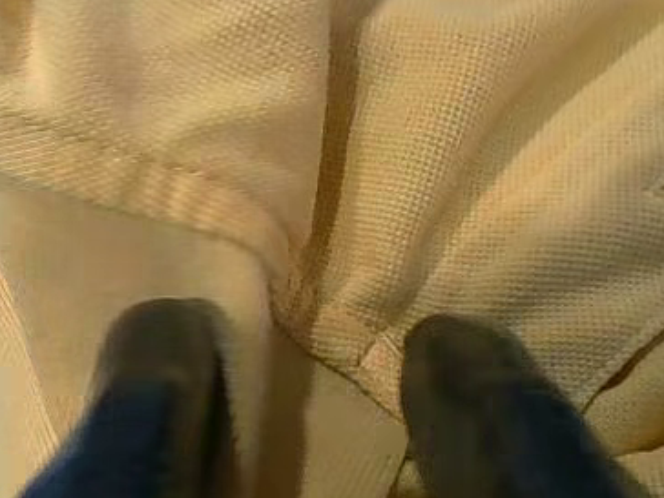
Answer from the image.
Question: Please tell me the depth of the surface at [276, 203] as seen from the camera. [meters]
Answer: 0.106 meters.

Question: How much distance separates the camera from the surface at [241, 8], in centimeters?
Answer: 10.0 centimeters.

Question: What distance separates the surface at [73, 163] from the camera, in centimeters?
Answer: 10.1 centimeters.

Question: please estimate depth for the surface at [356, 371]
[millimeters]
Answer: 109 millimeters.

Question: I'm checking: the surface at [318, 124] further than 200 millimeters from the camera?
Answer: No.

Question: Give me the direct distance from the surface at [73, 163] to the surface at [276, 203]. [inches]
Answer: 1.1 inches.

